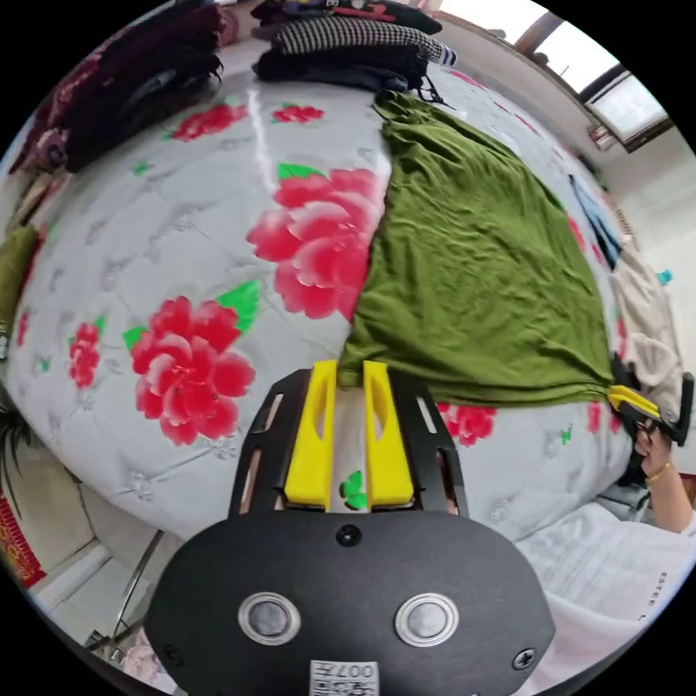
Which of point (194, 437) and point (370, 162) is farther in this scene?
point (370, 162)

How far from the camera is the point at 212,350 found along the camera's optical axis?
0.203m

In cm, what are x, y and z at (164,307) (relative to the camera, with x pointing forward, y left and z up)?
(20.1, 20.7, 4.8)

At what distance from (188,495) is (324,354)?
8.54 inches

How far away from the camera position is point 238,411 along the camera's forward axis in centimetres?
19.7

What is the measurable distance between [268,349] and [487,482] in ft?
0.986

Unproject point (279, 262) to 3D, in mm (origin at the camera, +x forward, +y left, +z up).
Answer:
(224, 73, 92)

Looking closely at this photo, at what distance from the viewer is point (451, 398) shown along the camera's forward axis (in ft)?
0.727

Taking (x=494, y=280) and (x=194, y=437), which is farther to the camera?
(x=494, y=280)

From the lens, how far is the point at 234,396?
0.653ft

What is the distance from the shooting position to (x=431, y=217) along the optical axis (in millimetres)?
260

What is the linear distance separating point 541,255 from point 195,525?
63.3cm

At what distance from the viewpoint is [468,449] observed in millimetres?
218

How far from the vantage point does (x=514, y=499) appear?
0.212 metres

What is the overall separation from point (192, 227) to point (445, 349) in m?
0.337

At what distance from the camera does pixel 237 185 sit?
0.771 ft

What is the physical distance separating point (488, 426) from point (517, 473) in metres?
0.098

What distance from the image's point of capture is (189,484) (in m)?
0.172

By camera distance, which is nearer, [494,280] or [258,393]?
[258,393]

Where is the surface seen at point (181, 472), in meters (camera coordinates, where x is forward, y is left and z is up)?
(0.173, 0.177, -0.127)

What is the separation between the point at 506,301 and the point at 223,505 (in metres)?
0.423
